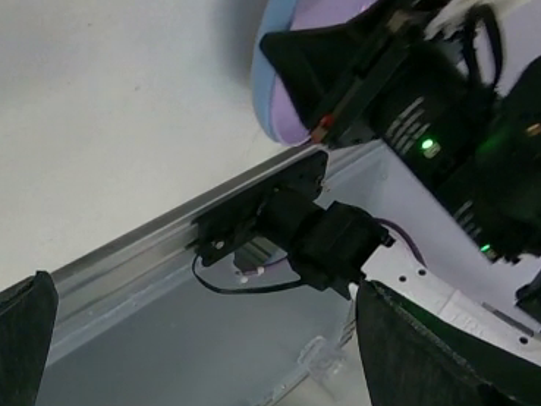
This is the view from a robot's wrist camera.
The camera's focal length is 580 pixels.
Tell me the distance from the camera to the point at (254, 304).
about 30.2 inches
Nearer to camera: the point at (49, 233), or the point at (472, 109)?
the point at (472, 109)
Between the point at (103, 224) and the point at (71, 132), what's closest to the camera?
the point at (71, 132)
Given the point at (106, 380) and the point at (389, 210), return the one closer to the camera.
the point at (106, 380)
